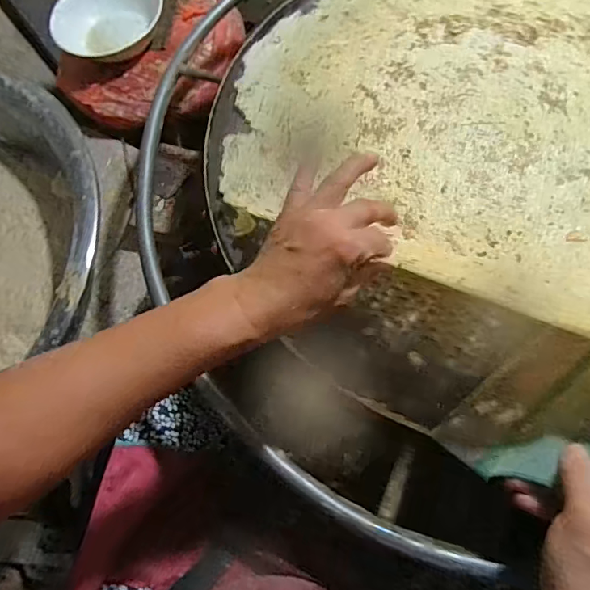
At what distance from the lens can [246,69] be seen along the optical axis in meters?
0.557

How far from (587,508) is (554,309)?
14.8 centimetres

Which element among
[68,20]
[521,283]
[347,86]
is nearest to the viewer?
[521,283]

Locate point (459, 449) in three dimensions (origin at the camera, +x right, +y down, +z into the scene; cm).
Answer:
(12.8, 11.6, 39.0)

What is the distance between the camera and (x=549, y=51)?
1.719 feet

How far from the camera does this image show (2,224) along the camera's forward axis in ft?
2.285

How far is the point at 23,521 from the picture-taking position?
1146 mm

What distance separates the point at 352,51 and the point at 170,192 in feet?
1.103

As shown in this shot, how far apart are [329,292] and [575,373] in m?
0.229

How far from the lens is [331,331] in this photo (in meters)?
0.458

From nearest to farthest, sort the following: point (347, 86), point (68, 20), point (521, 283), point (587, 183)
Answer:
point (521, 283) → point (587, 183) → point (347, 86) → point (68, 20)

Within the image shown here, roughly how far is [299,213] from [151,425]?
1.249ft

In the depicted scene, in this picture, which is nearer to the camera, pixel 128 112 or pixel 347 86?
pixel 347 86

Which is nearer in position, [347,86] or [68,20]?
[347,86]

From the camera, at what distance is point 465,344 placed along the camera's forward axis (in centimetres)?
44.2

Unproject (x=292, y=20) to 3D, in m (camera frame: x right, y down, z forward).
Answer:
(-0.002, -0.358, 0.578)

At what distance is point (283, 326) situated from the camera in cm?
32.3

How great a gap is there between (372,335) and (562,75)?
373mm

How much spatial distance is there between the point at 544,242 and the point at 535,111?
15.9cm

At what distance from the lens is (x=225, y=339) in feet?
1.026

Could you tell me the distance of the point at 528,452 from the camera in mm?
374

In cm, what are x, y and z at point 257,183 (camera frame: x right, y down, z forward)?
(-4.0, -12.4, 50.6)
